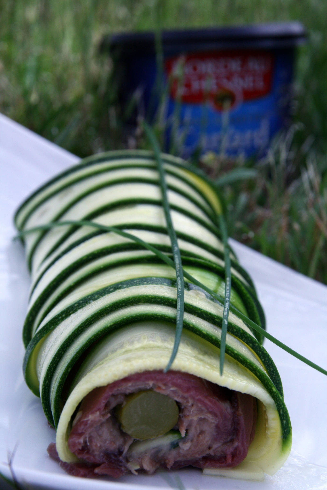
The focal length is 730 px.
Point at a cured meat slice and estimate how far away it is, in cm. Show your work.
Location: (196, 425)
Edges: (48, 448), (255, 416)
Span in pixels = sqrt((255 - 48)^2 + (448 - 416)^2) = 209 px
Actual span ≈ 5.5 cm
Distance = focal length * actual span / span in pixels = 730 * 5.5 / 209 = 19.2 cm
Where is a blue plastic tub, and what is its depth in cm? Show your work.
Location: (209, 84)
Edges: (118, 76), (290, 89)
Span in pixels = sqrt((290 - 118)^2 + (89 - 76)^2) = 172 px
Actual span ≈ 10.1 cm
Distance = focal length * actual span / span in pixels = 730 * 10.1 / 172 = 42.9 cm
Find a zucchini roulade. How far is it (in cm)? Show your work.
Location: (138, 330)
Edges: (81, 163), (206, 472)
Span in pixels = sqrt((206 - 81)^2 + (472 - 163)^2) = 333 px
Actual span ≈ 9.0 cm
Distance = focal length * actual span / span in pixels = 730 * 9.0 / 333 = 19.7 cm
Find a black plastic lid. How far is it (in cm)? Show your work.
Location: (208, 39)
Edges: (101, 45), (305, 34)
Span in pixels = sqrt((305 - 101)^2 + (45 - 34)^2) = 204 px
Actual span ≈ 11.6 cm
Distance = focal length * actual span / span in pixels = 730 * 11.6 / 204 = 41.5 cm
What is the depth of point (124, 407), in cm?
18.8
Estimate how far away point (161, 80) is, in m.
0.425
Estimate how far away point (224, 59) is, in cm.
42.2
